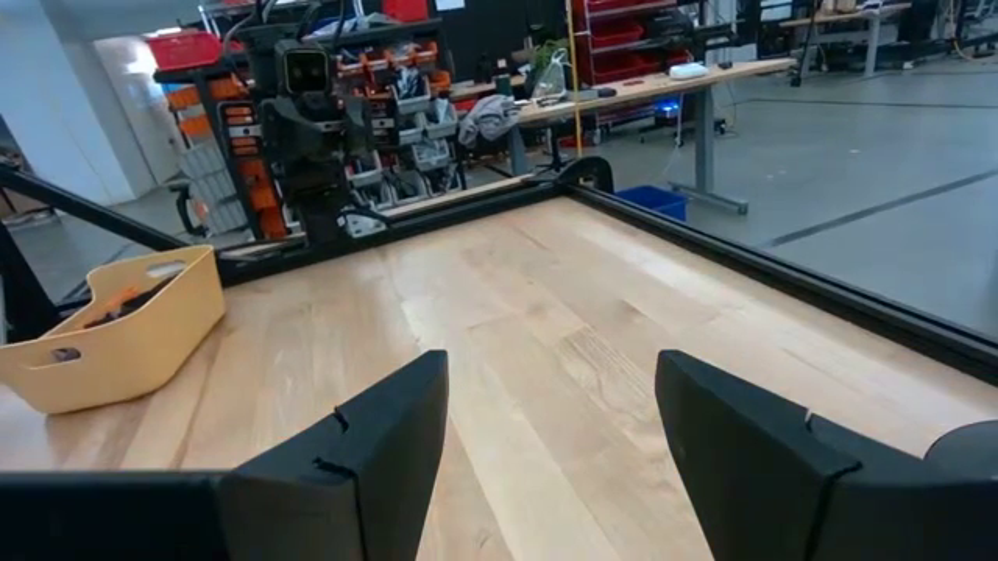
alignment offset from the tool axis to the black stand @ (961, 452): Right: 7.7 inches / down: 3.7 inches.
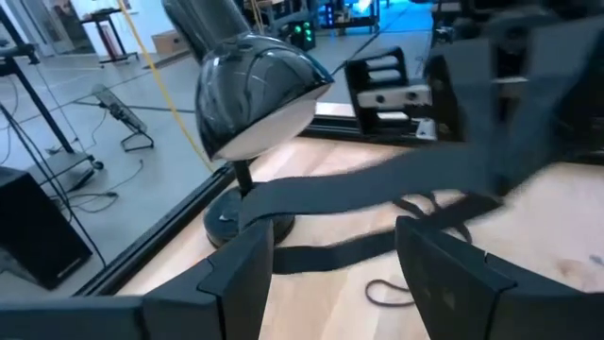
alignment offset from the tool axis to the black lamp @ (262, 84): Left: 1.7 inches / up: 1.5 inches.
